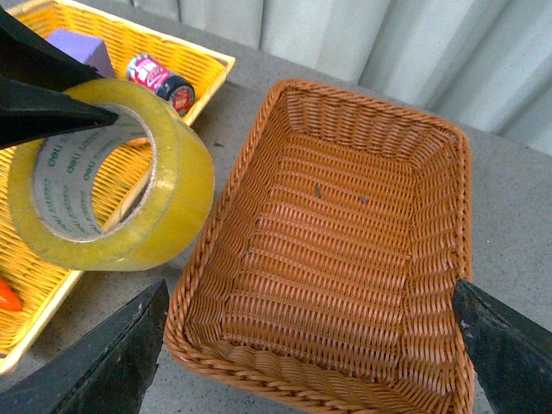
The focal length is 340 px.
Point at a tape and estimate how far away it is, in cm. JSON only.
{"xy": [53, 172], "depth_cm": 20.4}
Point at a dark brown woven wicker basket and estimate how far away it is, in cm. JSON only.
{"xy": [311, 304], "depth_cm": 32.3}
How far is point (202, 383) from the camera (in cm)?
28.9
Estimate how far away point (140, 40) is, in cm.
44.0
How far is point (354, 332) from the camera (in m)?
0.314
